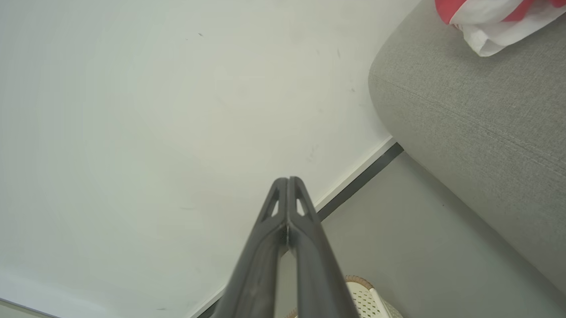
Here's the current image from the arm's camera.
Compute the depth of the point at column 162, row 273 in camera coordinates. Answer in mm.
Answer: About 804 millimeters.
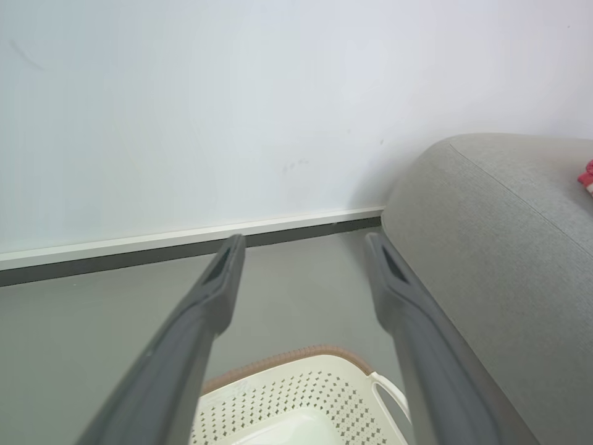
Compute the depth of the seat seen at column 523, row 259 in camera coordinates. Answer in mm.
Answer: About 392 millimeters.
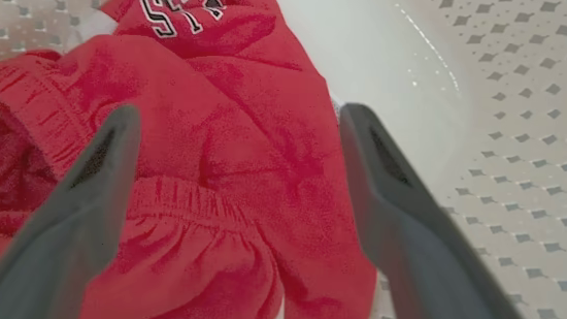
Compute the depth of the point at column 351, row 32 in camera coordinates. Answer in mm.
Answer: About 247 millimeters.
